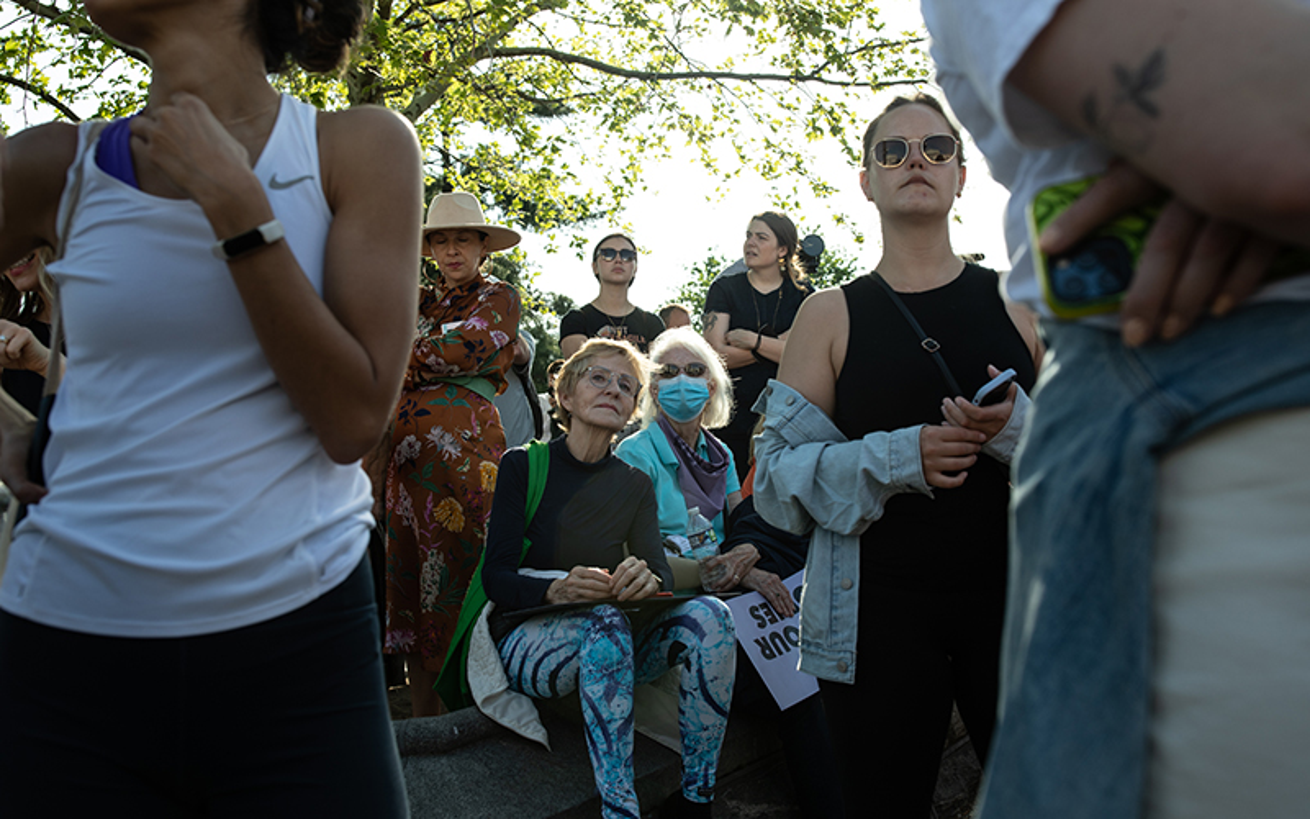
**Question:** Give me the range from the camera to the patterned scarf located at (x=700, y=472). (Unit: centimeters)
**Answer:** 383.1 centimeters.

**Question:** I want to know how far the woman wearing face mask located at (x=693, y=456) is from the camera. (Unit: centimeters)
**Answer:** 383.5 centimeters.

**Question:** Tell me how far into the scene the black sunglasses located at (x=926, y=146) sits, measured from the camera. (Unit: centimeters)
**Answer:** 249.4 centimeters.

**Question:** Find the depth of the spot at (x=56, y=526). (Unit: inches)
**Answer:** 71.0 inches.

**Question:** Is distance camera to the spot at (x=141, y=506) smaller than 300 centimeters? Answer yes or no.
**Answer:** Yes.

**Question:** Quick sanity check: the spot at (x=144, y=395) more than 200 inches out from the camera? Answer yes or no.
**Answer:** No.

